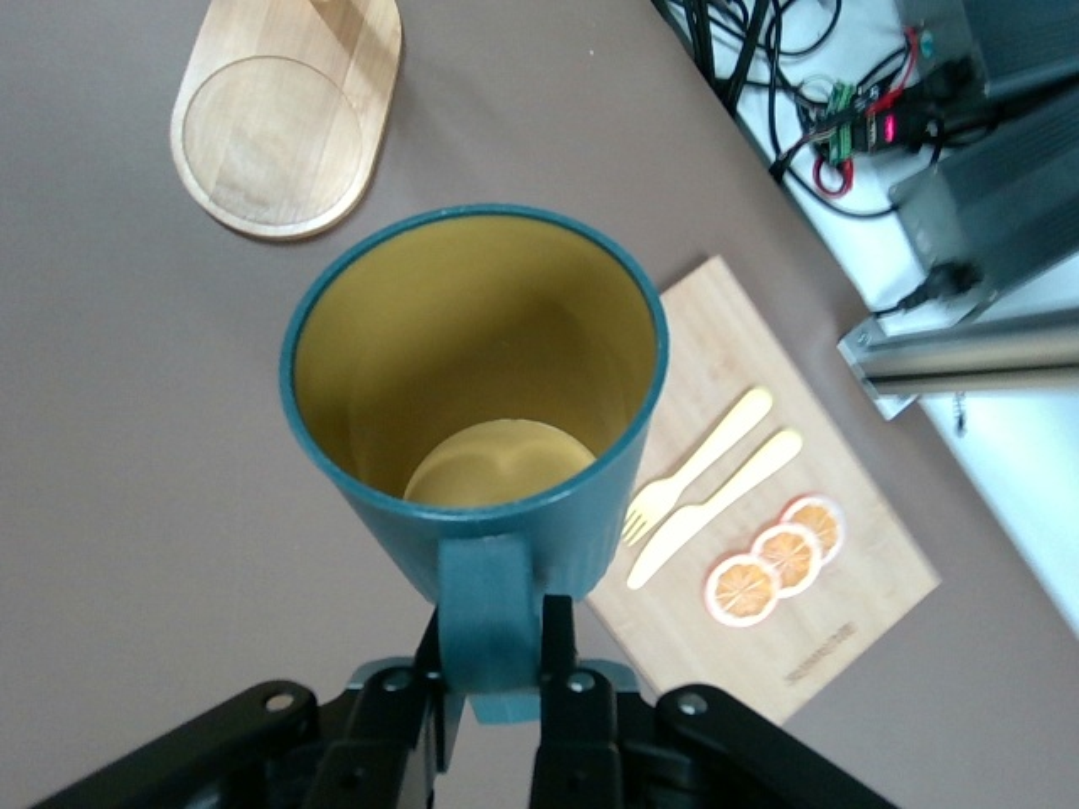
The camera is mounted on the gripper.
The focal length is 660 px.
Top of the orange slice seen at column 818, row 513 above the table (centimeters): 2.0
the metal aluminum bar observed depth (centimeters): 36.7
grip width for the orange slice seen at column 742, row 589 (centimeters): 5.8
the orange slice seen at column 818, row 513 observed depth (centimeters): 51.6
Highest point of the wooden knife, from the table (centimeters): 2.2
